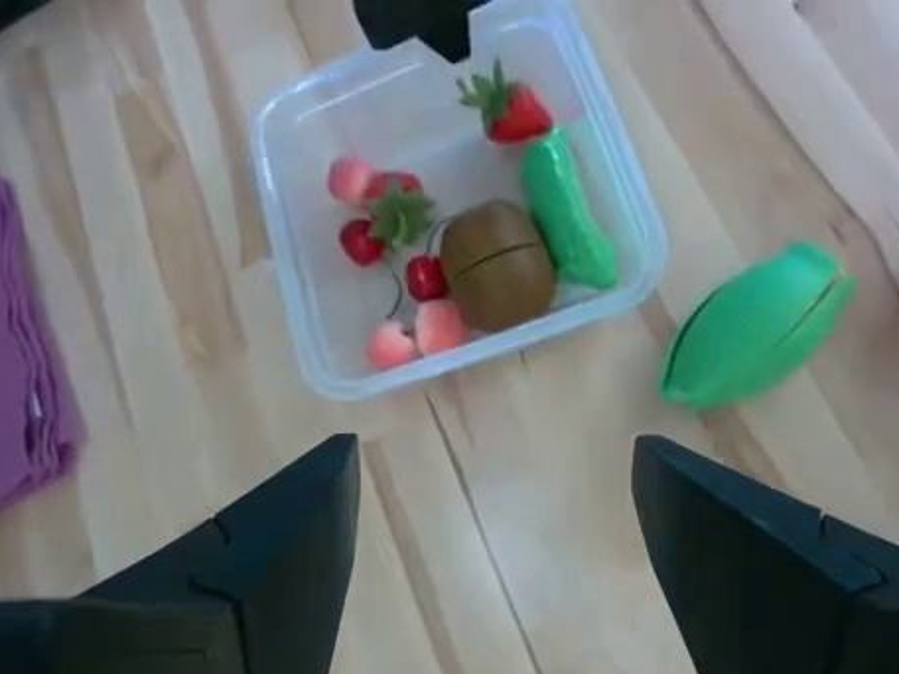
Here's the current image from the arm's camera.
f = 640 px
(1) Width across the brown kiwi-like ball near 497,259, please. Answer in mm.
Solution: 48
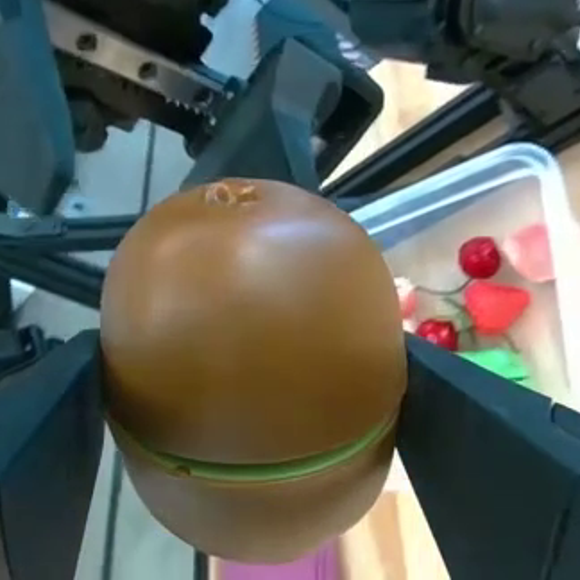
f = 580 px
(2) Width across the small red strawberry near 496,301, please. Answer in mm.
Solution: 30
